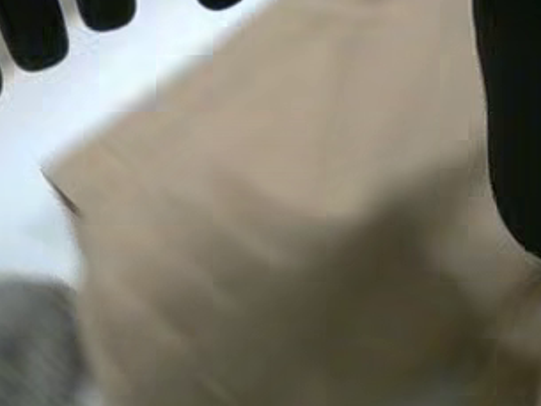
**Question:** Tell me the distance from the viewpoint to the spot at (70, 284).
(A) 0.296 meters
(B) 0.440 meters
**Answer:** (A)

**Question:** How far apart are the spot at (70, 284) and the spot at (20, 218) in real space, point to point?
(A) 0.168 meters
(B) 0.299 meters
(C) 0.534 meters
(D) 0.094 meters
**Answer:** (D)

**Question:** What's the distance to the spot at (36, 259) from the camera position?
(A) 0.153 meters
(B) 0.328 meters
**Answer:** (B)

